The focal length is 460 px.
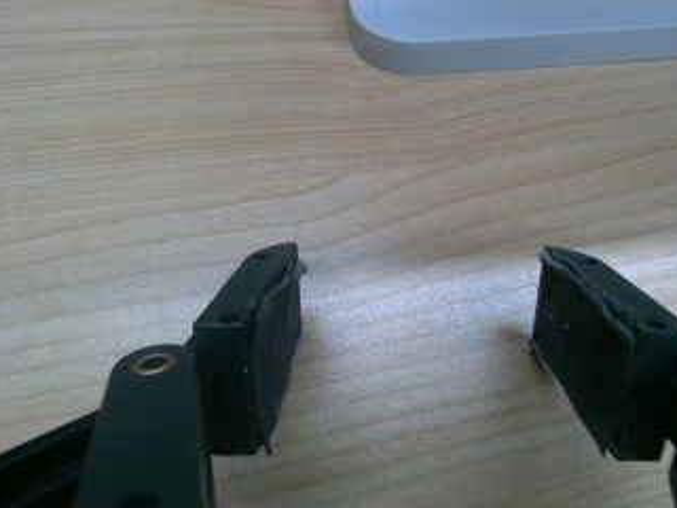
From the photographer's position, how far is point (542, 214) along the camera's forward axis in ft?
0.406

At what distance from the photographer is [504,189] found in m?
0.129

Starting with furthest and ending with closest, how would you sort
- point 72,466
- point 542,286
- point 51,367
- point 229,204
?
point 229,204 → point 51,367 → point 542,286 → point 72,466

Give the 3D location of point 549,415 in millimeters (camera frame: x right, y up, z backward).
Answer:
(46, -36, -97)

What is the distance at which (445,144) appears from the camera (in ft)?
0.454

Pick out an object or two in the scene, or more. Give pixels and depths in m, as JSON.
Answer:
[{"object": "white two-tier shelf", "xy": [582, 32], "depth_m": 0.147}]

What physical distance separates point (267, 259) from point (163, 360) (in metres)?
0.028

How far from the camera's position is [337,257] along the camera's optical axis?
0.120m

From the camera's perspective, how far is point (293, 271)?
3.59 inches

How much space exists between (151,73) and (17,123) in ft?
0.140

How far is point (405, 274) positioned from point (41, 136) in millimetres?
119

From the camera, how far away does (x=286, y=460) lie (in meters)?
0.096

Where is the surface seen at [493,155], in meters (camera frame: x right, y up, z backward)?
(0.047, 0.030, -0.135)

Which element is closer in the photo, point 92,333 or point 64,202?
point 92,333

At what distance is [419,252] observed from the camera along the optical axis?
0.120m

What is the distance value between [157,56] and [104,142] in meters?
0.041

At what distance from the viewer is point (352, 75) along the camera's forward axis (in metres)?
0.155

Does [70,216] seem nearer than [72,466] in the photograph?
No
